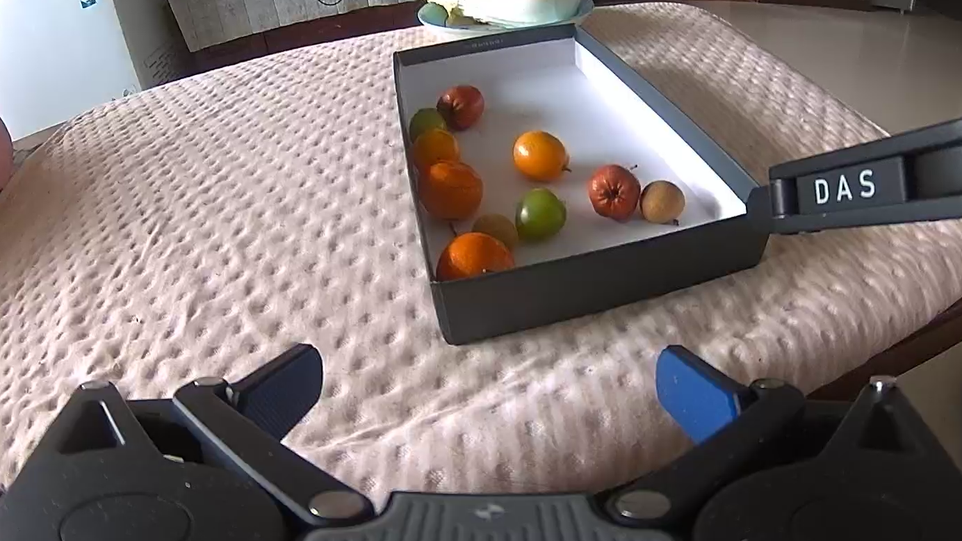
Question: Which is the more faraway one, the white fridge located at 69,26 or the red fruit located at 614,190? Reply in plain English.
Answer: In this photo, of the white fridge located at 69,26 and the red fruit located at 614,190, the more distant one is the white fridge.

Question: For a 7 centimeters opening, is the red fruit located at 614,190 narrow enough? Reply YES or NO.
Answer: YES

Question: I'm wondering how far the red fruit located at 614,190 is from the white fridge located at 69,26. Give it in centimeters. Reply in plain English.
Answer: Going straight from the white fridge located at 69,26 to the red fruit located at 614,190 covers 204.1 centimeters.

